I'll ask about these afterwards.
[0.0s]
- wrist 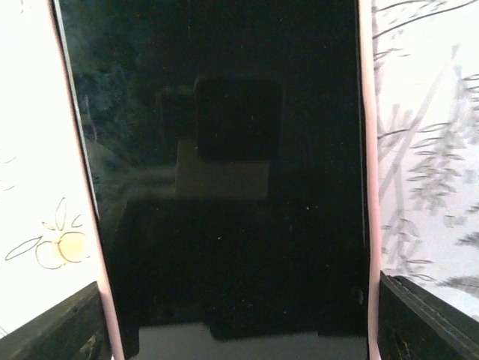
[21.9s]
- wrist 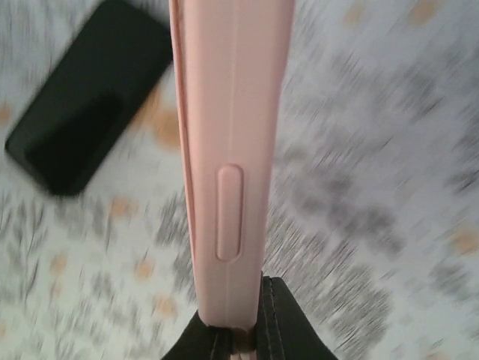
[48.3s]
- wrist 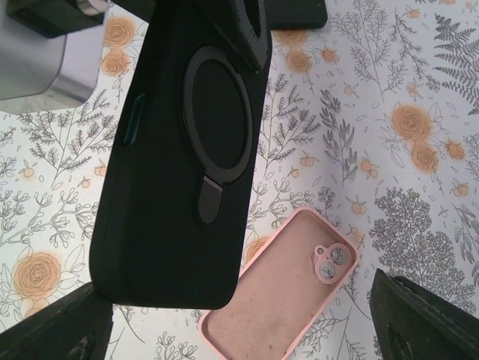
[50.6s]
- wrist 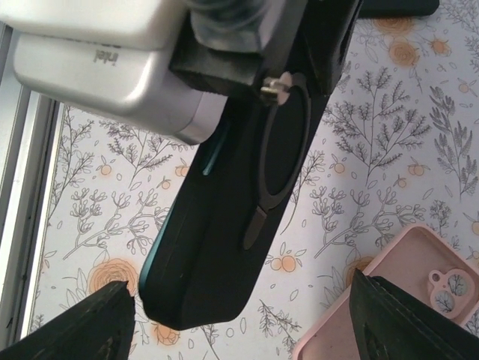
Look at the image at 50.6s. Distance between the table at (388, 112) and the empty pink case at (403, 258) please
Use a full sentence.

The actual distance between the table at (388, 112) and the empty pink case at (403, 258) is close to 5.2 in.

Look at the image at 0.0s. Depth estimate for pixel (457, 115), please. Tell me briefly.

In camera coordinates, pixel (457, 115) has a depth of 4.1 in.

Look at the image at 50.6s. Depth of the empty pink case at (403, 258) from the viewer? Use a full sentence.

Looking through the camera, the empty pink case at (403, 258) is about 10.0 in away.

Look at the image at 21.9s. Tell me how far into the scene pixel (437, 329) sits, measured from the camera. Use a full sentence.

From where the picture was taken, pixel (437, 329) is about 6.5 in away.

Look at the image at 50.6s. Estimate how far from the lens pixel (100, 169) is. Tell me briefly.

The distance between the lens and pixel (100, 169) is 11.1 in.

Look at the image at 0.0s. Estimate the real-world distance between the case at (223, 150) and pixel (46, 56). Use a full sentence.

The distance separating the case at (223, 150) and pixel (46, 56) is roughly 2.1 in.

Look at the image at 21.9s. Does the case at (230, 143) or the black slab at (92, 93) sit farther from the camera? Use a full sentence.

Comparing the case at (230, 143) with the black slab at (92, 93), the object at greater depth is the black slab.

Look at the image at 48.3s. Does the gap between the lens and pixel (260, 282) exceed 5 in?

Yep

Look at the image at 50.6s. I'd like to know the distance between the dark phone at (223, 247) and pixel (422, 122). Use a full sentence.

Between the dark phone at (223, 247) and pixel (422, 122), the distance is 10.4 in.

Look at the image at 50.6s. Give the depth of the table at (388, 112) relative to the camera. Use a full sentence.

In camera coordinates, the table at (388, 112) has a depth of 11.6 in.

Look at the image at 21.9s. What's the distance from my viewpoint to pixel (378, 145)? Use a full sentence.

Seen from the camera, pixel (378, 145) lies at a depth of 7.1 in.

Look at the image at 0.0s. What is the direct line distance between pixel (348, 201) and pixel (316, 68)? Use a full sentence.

The real-world distance between pixel (348, 201) and pixel (316, 68) is approximately 1.4 in.

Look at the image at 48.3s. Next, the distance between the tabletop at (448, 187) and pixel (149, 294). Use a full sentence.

A straight line from the tabletop at (448, 187) to pixel (149, 294) would be 13.5 in long.

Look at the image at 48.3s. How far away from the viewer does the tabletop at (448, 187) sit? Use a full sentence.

The tabletop at (448, 187) appears at a camera distance of 13.2 in.

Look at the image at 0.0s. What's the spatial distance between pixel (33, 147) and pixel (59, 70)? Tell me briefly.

distance from pixel (33, 147) to pixel (59, 70) is roughly 0.9 in

